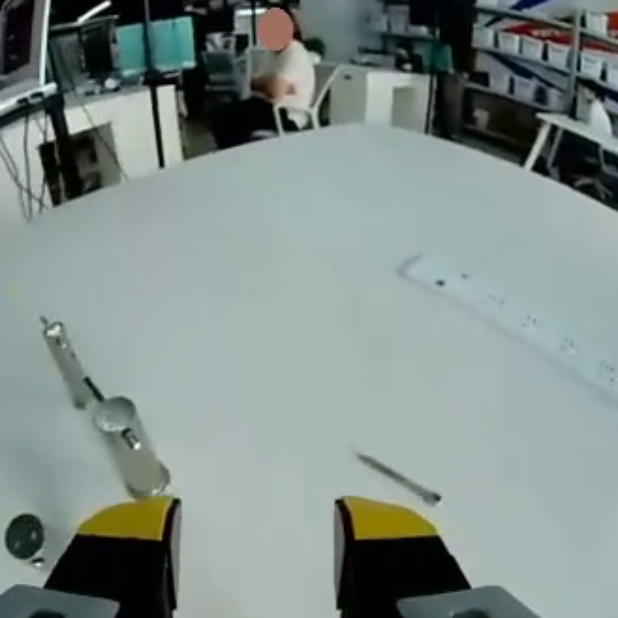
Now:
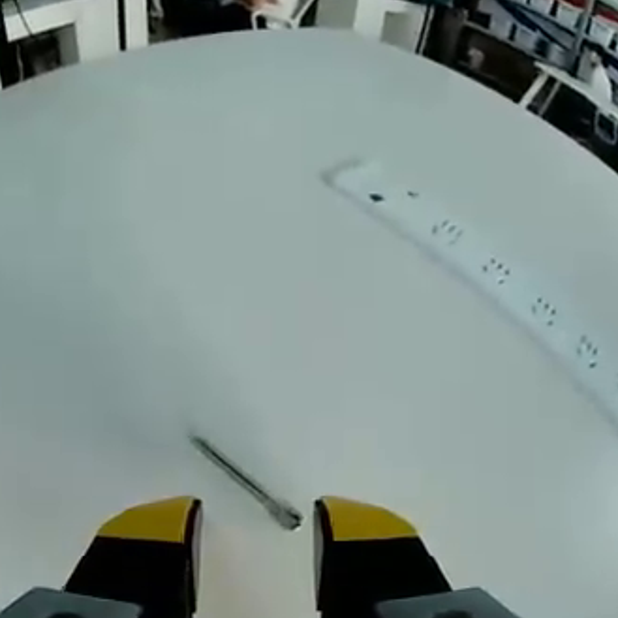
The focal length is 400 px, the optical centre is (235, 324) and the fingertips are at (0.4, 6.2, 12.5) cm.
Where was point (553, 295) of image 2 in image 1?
[576, 334]
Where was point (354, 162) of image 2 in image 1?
[415, 257]
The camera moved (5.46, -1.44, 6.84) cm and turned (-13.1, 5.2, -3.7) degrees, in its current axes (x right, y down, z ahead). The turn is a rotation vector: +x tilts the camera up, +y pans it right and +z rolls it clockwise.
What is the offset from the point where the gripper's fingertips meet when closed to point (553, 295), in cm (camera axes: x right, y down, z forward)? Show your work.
Same point in image 1: (576, 334)
Lens distortion: too large to triangulate
Estimated depth ≈ 21.5 cm
Right of the camera ≈ 22.2 cm
Down from the camera ≈ -2.0 cm
Offset = (right, down, depth) - fingertips = (22.2, -2.0, 21.5) - (0.4, 6.2, 12.5) = (21.8, -8.2, 9.0) cm
If I closed now, would that point be between the fingertips? no
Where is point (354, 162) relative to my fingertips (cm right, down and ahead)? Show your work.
Same point in image 1: (415, 257)
Lens distortion: too large to triangulate
Estimated depth ≈ 28.9 cm
Right of the camera ≈ 9.4 cm
Down from the camera ≈ -12.9 cm
Offset = (right, down, depth) - fingertips = (9.4, -12.9, 28.9) - (0.4, 6.2, 12.5) = (9.0, -19.1, 16.4) cm
If I closed now, would that point be between the fingertips? no
